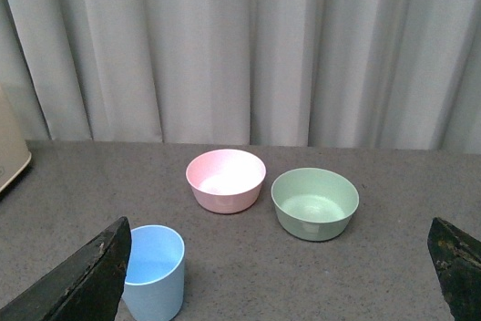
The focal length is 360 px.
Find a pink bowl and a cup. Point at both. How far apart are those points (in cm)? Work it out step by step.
Pink bowl: at (225, 178), depth ≈ 60.2 cm
Cup: at (166, 262), depth ≈ 41.1 cm
Offset in the image plane ≈ 9.7 cm
Depth offset = 60.2 − 41.1 = 19.1 cm
Total distance = √(offset in the image plane² + depth offset²) = √(9.7² + 19.1²) = 21.4 cm
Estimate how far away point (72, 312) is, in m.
0.07
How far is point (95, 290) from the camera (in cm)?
7.9
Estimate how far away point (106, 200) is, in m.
0.57
